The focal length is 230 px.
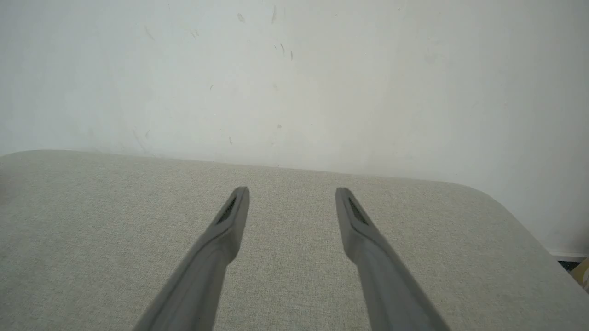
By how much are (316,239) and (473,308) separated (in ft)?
0.568

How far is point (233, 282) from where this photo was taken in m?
0.227

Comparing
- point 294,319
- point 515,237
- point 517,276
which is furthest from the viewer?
point 515,237

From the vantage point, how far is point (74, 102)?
0.567 meters

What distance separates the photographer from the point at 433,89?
44.0 cm

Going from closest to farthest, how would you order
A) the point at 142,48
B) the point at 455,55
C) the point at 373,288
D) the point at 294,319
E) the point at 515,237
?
the point at 373,288
the point at 294,319
the point at 515,237
the point at 455,55
the point at 142,48

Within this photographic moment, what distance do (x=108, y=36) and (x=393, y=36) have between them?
585 millimetres

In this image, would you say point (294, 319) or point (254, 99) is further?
point (254, 99)

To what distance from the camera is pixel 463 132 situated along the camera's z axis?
478mm

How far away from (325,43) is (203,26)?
240 millimetres

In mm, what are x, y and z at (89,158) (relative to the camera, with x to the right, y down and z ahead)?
(-435, -51, 463)

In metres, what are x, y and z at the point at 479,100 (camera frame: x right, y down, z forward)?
(0.372, -0.164, 0.439)

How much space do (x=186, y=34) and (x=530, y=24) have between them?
0.636 metres

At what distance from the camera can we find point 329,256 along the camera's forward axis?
0.851 feet

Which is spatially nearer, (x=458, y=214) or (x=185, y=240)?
(x=185, y=240)

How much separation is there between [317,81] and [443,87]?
0.249 meters

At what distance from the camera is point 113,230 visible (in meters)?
0.276

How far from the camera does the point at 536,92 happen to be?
1.360 feet

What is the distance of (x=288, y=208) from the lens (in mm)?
330

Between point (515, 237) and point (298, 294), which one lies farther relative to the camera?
point (515, 237)

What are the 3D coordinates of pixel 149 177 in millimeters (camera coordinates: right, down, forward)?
(-253, -8, 389)

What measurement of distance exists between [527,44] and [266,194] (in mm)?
534

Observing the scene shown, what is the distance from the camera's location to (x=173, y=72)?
19.34 inches
